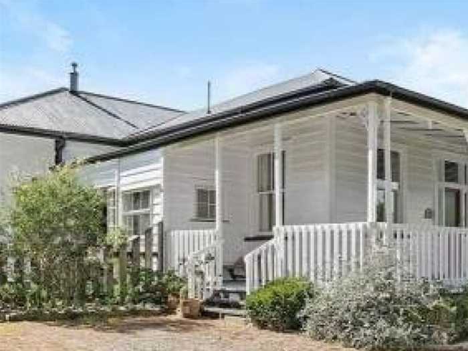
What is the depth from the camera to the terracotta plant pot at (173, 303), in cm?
1332.8
